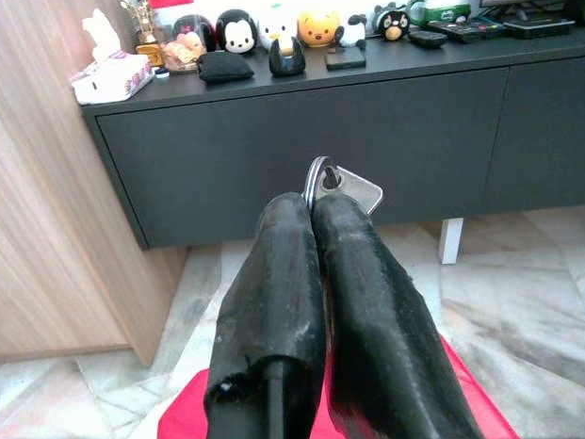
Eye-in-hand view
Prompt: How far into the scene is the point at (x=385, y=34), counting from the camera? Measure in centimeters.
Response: Somewhere near 90.0 cm.

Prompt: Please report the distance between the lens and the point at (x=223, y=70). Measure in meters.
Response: 0.756 m.

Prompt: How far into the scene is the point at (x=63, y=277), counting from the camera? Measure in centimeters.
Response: Roughly 72.0 cm from the viewpoint.

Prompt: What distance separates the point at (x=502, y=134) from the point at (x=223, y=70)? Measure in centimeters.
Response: About 58.2 cm apart.

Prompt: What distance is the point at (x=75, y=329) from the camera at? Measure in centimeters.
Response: Roughly 80.5 cm from the viewpoint.

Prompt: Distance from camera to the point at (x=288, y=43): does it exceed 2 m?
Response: No.

